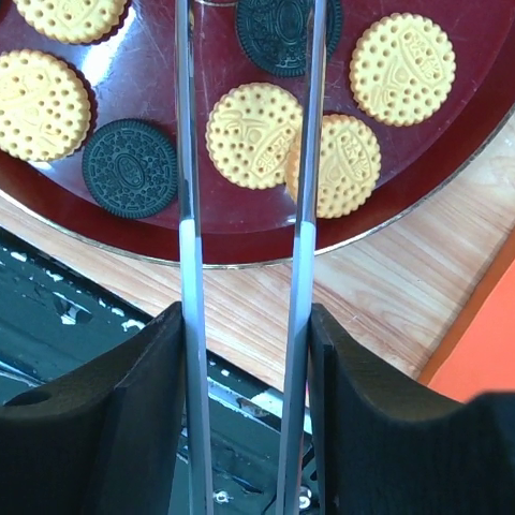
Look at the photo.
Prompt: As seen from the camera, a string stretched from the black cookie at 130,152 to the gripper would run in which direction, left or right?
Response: Right.

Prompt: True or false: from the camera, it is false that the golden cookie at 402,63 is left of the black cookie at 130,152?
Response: True.

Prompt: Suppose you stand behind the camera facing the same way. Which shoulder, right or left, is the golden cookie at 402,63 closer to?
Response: Right.

